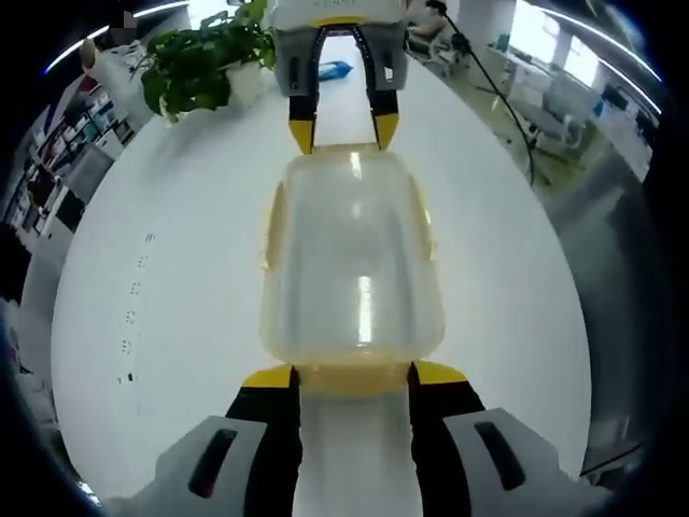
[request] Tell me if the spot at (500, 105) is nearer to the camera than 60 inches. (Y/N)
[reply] N
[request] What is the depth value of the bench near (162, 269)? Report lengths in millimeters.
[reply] 223 millimeters
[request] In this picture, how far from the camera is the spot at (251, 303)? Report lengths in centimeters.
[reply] 20.4 centimeters
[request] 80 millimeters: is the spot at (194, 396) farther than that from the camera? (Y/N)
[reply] Y
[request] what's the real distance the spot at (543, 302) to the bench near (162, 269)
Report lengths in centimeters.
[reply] 47.2 centimeters
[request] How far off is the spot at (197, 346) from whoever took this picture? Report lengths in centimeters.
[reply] 18.2 centimeters
